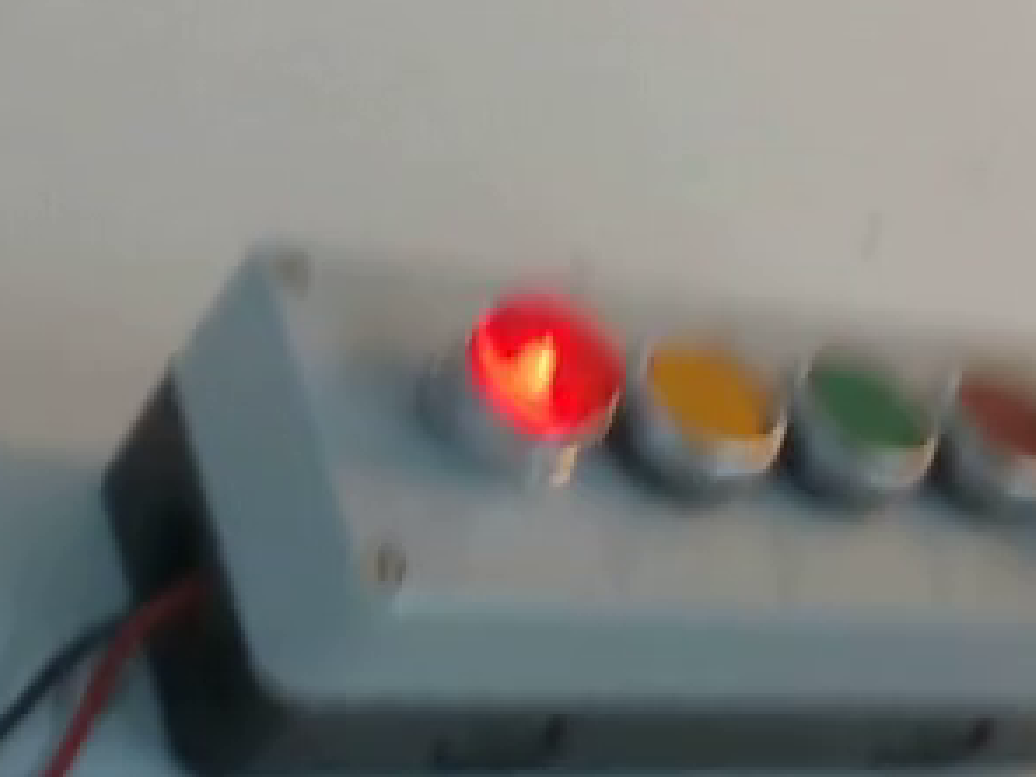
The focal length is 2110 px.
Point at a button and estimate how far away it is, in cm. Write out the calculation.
Position in the image: (698, 428)
Edge pixels: (632, 395), (779, 450)
Apparent size = sqrt((779 - 632)^2 + (450 - 395)^2) = 157 px
True size: about 2.6 cm
Depth = focal length * true size / apparent size = 2110 * 2.6 / 157 = 34.9 cm
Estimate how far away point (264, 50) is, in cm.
44.4
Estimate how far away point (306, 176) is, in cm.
42.9
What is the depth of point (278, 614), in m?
0.32
